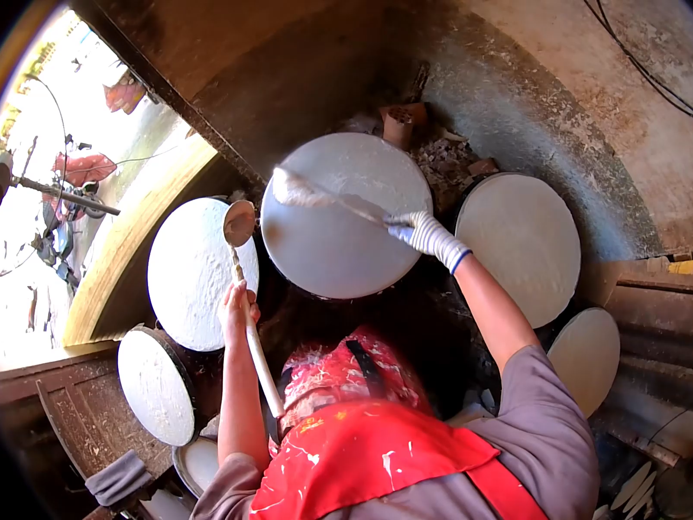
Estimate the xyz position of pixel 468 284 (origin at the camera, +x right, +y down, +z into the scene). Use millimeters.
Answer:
(193, 39, 388)

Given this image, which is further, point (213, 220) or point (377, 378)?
point (213, 220)

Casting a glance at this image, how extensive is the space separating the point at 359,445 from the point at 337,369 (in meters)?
0.27

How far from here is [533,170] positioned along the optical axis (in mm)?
663

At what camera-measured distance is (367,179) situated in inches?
21.49

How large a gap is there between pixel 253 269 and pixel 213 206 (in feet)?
0.67

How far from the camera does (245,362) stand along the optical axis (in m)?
0.37

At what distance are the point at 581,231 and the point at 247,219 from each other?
979 millimetres

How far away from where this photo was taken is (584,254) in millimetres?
646

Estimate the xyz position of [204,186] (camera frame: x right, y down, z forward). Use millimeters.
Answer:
(-670, -341, 1086)

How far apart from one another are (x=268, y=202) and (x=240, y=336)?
310mm

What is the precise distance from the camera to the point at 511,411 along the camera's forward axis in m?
0.23

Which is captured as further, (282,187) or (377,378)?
(282,187)

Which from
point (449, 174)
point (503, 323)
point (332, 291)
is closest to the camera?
point (503, 323)

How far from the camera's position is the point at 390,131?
845 millimetres

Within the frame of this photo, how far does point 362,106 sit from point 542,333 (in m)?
1.03

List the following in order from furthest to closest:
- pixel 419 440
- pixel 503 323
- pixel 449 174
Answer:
pixel 449 174 > pixel 503 323 > pixel 419 440

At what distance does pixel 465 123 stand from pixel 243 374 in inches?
38.97

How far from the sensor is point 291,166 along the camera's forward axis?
56.9 centimetres

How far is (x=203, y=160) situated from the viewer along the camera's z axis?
38.13 inches

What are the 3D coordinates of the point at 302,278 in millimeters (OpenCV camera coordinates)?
(-92, 37, 554)

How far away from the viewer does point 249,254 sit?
0.58 metres

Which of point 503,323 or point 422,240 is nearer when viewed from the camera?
point 503,323
